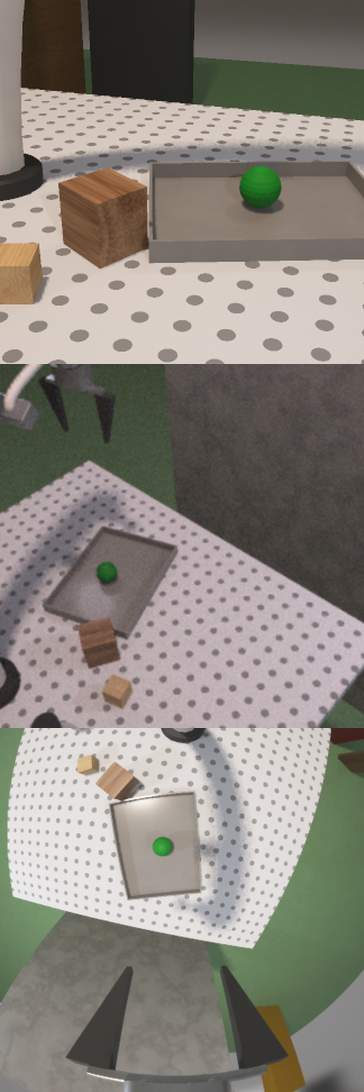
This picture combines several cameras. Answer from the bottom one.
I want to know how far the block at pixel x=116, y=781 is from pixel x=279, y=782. 339 millimeters
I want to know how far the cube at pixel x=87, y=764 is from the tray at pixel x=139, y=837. 196 millimeters
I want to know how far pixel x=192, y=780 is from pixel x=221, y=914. 322 millimeters
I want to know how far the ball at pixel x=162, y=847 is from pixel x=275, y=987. 2423 millimeters
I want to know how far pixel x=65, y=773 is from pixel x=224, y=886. 461 millimeters
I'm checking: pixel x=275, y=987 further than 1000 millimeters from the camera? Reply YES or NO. YES
